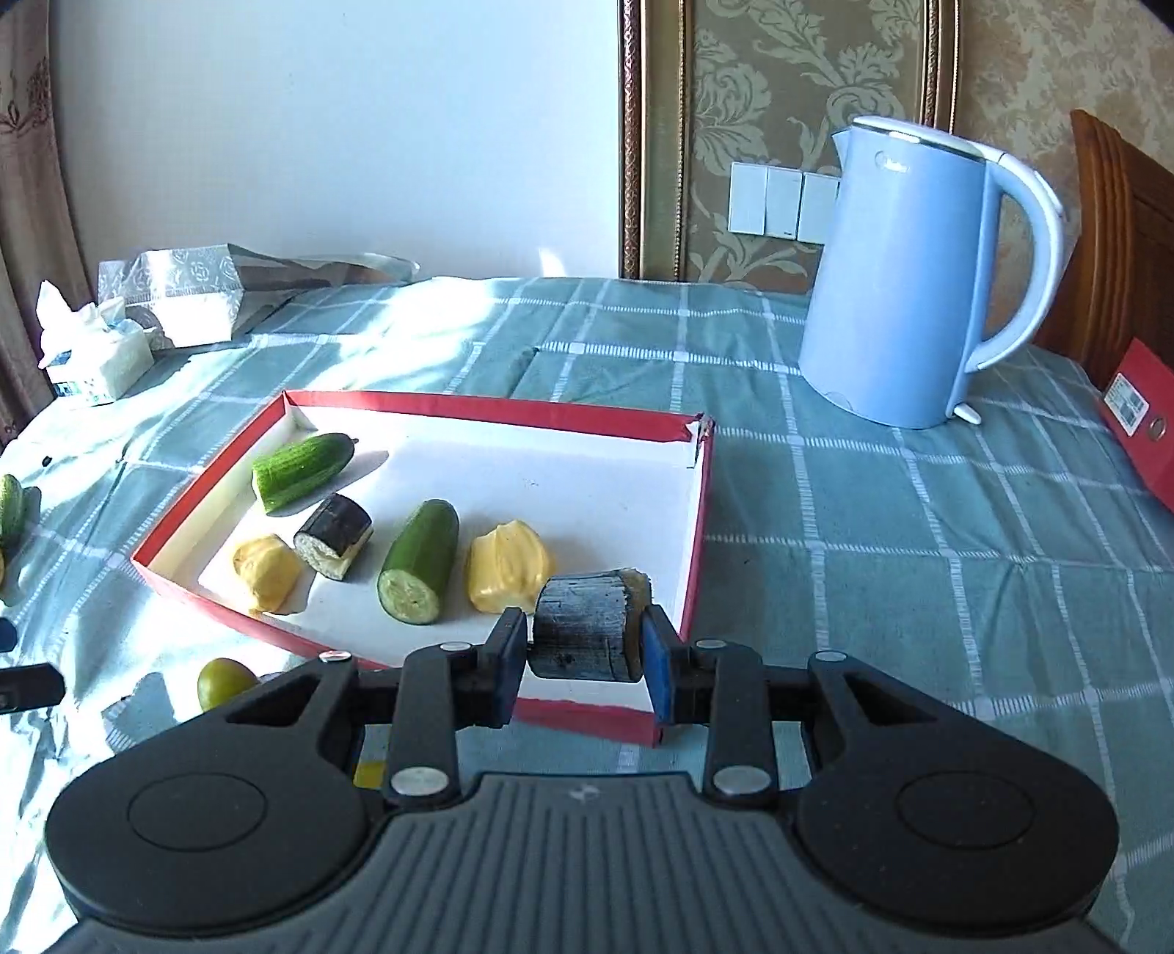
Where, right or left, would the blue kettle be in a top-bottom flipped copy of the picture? right
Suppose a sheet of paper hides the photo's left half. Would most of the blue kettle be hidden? no
